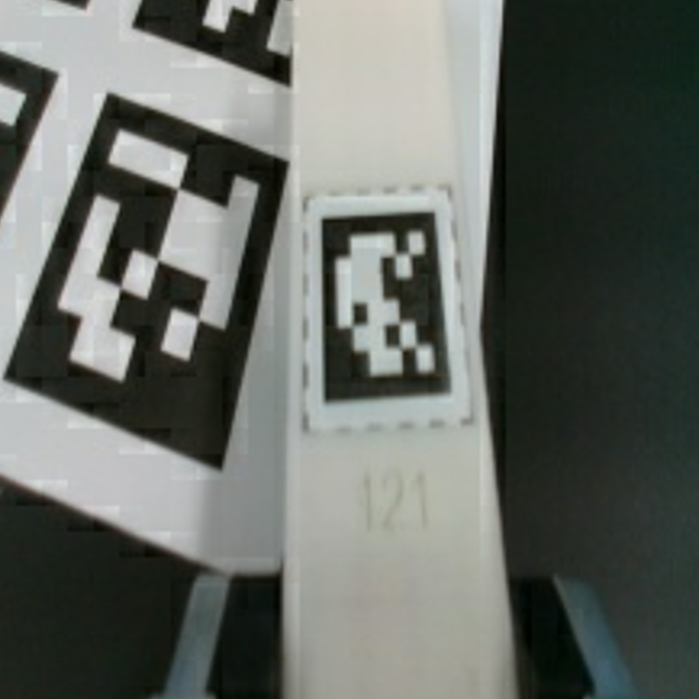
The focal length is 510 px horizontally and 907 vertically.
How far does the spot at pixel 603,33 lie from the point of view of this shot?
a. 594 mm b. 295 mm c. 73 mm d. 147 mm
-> d.
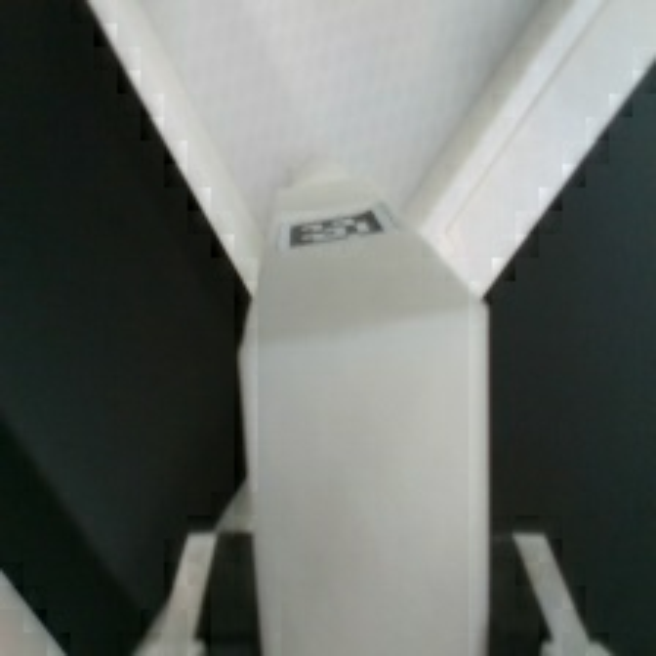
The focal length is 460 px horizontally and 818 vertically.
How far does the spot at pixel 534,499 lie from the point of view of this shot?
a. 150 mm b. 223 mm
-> b.
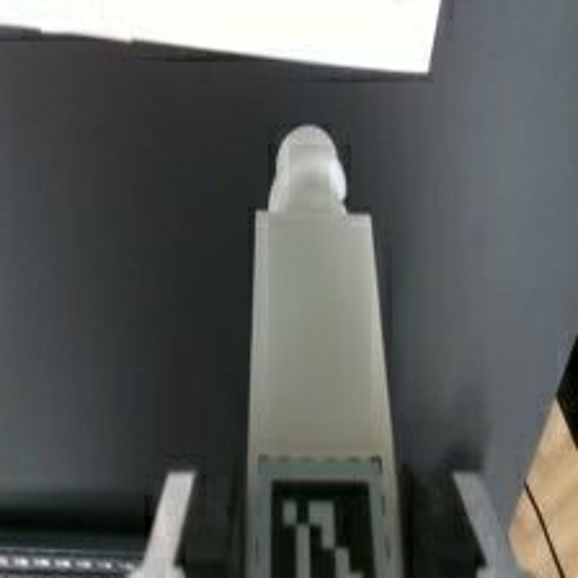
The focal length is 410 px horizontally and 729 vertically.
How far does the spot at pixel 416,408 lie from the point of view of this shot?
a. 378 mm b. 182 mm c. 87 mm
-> a.
